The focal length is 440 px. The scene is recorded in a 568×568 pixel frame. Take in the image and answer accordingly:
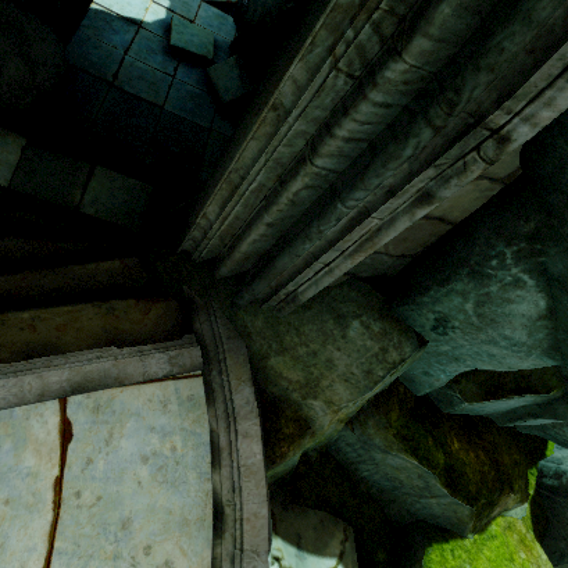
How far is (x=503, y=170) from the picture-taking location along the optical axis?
2683mm

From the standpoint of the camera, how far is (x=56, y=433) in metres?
3.58

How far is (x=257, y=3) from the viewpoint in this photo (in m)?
7.09

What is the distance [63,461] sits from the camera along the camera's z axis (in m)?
3.53

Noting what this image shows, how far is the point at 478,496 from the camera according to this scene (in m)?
5.09

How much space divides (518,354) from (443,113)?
210cm

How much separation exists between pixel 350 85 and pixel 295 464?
393cm

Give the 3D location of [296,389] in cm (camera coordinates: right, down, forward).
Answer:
(11, 103, 447)

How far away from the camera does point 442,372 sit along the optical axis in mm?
4442

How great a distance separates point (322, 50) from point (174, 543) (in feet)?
12.5

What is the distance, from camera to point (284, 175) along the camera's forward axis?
3.31 m

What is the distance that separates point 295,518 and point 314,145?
398 centimetres

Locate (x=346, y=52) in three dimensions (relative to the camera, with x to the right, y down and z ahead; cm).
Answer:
(34, -130, 242)

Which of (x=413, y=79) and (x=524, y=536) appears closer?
(x=413, y=79)

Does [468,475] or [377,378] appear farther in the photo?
[468,475]

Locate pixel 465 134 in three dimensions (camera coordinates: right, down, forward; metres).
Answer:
(0.95, -0.79, 2.34)

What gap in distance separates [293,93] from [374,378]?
8.58 feet

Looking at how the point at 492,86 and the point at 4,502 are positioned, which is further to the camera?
the point at 4,502

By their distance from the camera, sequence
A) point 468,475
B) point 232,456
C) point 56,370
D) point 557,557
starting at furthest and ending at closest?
point 557,557, point 468,475, point 232,456, point 56,370

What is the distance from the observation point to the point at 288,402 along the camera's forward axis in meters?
4.56

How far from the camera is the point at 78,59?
248 inches

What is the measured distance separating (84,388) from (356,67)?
3267 mm

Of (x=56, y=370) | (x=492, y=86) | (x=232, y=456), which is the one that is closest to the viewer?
(x=492, y=86)
